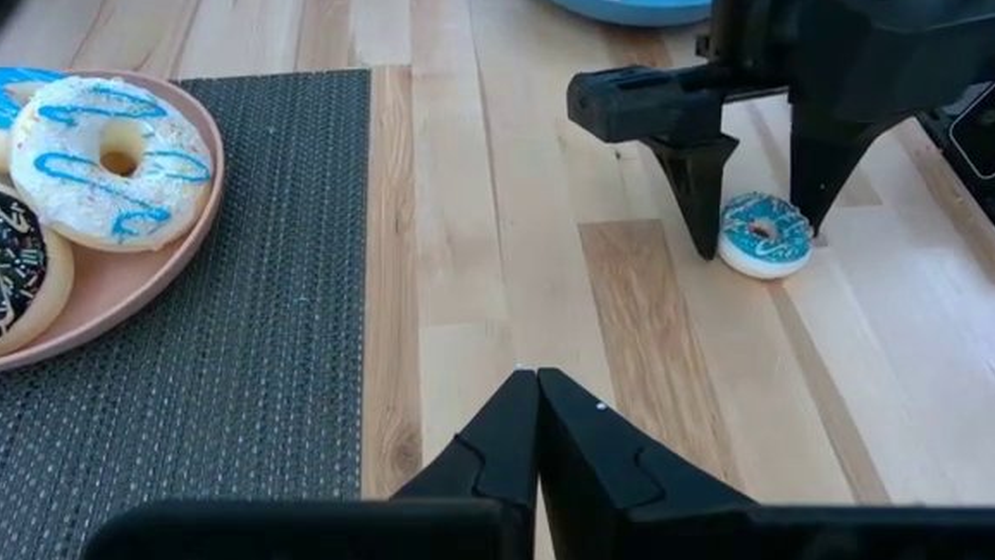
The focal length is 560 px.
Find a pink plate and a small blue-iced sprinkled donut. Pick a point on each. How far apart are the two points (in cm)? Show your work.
Pink plate: pixel (119, 283), depth ≈ 27.3 cm
Small blue-iced sprinkled donut: pixel (766, 228), depth ≈ 28.2 cm
Offset in the image plane ≈ 32.5 cm
Depth offset = 28.2 - 27.3 = 0.9 cm
Distance = sqrt(offset in the image plane^2 + depth offset^2) = sqrt(32.5^2 + 0.9^2) = 32.5 cm
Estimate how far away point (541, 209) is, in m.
0.310
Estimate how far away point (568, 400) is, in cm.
8.9
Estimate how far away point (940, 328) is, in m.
0.272
